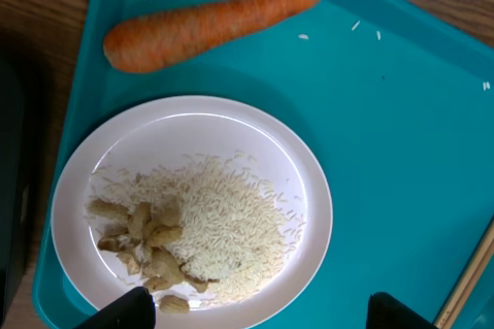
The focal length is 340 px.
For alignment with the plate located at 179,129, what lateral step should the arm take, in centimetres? 5.2 to the left
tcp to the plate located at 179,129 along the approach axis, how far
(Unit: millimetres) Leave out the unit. 139
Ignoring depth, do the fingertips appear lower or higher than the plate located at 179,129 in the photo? lower
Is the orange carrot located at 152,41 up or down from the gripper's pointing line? up
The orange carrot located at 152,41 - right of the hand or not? no
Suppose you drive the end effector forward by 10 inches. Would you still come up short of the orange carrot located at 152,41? no
